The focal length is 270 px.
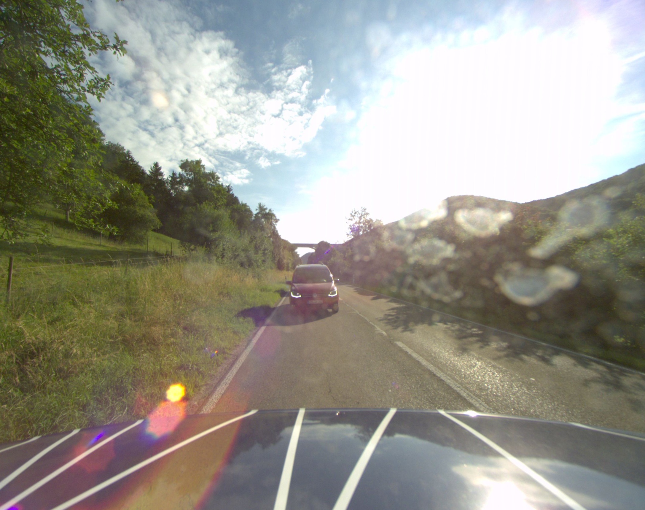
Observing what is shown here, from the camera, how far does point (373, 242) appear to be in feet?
166

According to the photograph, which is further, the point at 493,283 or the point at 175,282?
the point at 493,283

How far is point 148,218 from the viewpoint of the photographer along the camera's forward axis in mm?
34886

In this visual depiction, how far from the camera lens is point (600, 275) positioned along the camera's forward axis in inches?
364

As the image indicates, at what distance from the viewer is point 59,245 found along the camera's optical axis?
654 inches

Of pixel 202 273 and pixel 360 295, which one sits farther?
pixel 360 295

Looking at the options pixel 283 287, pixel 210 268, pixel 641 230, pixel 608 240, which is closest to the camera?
pixel 641 230

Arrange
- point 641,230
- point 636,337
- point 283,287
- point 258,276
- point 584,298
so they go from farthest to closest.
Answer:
point 283,287, point 258,276, point 641,230, point 584,298, point 636,337

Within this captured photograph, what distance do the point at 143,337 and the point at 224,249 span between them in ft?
53.0

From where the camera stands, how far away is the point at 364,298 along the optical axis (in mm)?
15044

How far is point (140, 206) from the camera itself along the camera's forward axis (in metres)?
4.12

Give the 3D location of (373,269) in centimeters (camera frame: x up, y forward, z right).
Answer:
(-200, 3719, 673)

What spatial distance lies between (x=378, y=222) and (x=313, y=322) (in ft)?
145

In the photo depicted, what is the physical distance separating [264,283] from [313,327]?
14374 mm

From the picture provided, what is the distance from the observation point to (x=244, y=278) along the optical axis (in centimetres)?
1727

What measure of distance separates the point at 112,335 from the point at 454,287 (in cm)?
1654

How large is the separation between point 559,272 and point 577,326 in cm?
182

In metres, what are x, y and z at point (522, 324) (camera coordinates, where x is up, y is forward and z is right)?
(-2.41, 9.69, 6.82)

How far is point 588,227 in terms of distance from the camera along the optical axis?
1123cm

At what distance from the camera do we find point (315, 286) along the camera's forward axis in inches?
394

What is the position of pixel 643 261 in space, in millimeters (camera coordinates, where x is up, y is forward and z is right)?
(-234, 9211, 9926)

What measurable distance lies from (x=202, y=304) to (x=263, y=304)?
3.47 metres

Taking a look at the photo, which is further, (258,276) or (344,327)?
(258,276)
